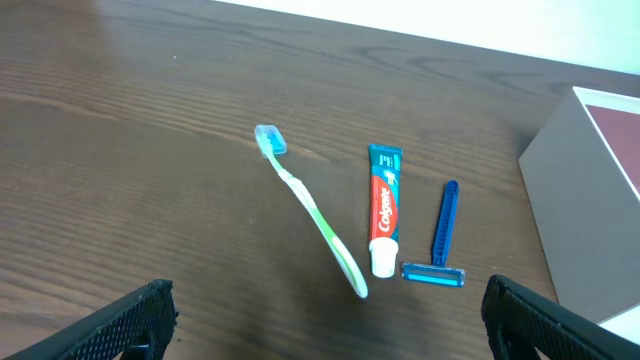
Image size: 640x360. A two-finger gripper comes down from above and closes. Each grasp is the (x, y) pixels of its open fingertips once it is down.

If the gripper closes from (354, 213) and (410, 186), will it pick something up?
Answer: Yes

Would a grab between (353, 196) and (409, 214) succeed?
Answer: Yes

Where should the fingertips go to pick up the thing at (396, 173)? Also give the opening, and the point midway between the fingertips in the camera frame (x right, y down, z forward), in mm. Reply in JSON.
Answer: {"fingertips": [[357, 198], [407, 207]], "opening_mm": 45, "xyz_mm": [53, 20, 286]}

